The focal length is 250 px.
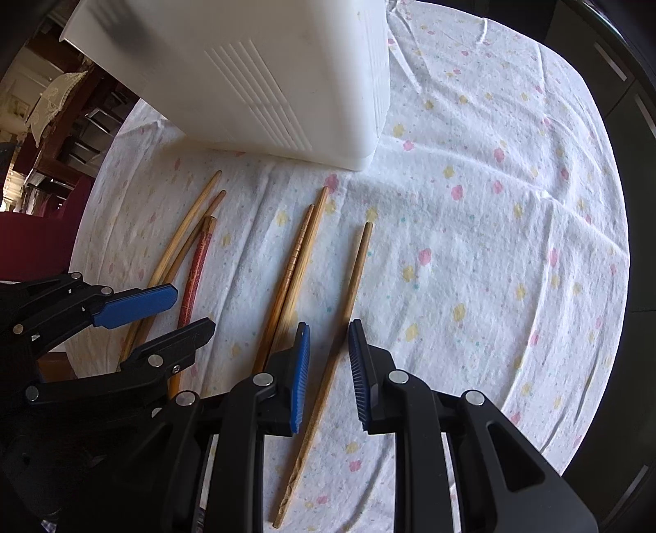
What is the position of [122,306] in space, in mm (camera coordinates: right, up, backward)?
(-108, -19, -101)

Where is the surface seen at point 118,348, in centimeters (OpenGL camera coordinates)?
(-19.6, -7.3, -17.1)

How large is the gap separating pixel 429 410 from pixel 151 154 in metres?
0.297

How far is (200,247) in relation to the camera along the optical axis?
0.511 ft

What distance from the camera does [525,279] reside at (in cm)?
11.1

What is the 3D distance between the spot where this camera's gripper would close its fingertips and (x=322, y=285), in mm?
30

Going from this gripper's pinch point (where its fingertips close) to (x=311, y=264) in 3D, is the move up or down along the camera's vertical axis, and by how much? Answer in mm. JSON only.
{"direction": "up", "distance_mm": 40}

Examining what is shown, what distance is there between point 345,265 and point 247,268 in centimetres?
5.9

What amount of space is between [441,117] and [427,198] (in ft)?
0.220

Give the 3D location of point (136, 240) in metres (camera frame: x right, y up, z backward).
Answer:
(-0.171, 0.027, -0.180)

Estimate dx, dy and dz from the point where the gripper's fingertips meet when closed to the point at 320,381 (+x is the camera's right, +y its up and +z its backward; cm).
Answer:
(-0.4, -2.4, 0.0)

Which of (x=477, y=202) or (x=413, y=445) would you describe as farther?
(x=477, y=202)

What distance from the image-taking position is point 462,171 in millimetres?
126

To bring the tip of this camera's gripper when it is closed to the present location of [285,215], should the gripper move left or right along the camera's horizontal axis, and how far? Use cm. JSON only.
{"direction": "left", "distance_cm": 2.5}

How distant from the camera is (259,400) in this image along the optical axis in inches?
2.74

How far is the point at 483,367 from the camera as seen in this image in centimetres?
11.1

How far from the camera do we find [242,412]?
0.202ft

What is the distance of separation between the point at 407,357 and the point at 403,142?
0.126 m

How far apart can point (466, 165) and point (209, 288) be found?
7.08 inches

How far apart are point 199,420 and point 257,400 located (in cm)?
2.0

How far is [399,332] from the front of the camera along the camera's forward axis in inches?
4.89

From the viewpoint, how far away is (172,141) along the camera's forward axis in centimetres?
18.8

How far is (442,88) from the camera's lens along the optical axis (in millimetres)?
137

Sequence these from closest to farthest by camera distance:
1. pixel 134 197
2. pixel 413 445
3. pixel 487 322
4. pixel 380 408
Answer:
pixel 413 445 → pixel 380 408 → pixel 487 322 → pixel 134 197

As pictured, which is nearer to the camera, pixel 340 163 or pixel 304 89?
pixel 304 89

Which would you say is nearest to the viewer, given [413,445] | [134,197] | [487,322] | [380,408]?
[413,445]

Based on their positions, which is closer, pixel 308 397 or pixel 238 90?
pixel 238 90
